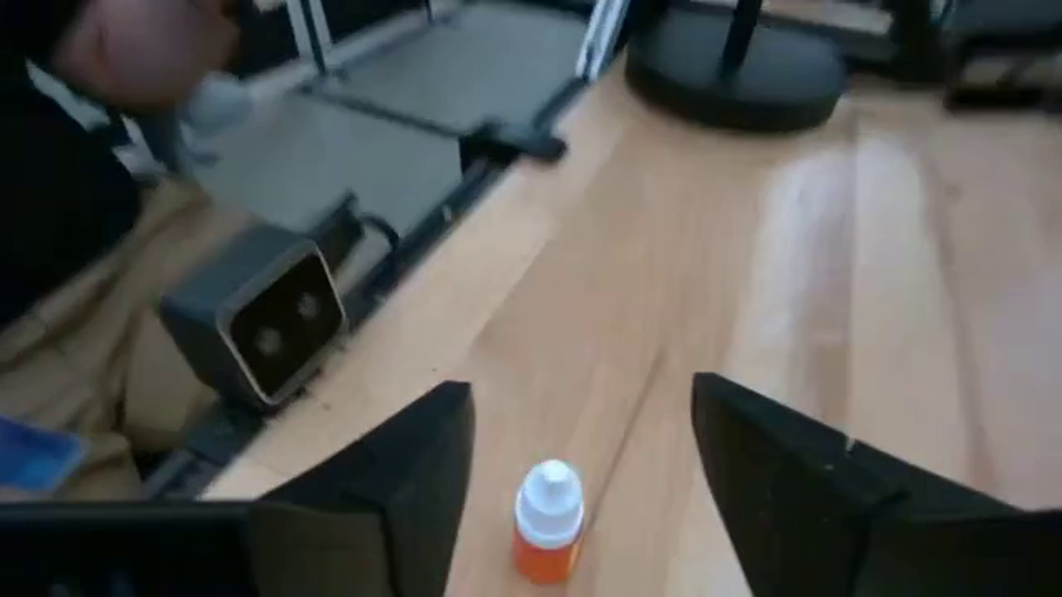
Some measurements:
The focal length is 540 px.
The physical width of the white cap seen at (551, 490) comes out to 1.7 cm.
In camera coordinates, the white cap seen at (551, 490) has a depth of 13.2 cm.
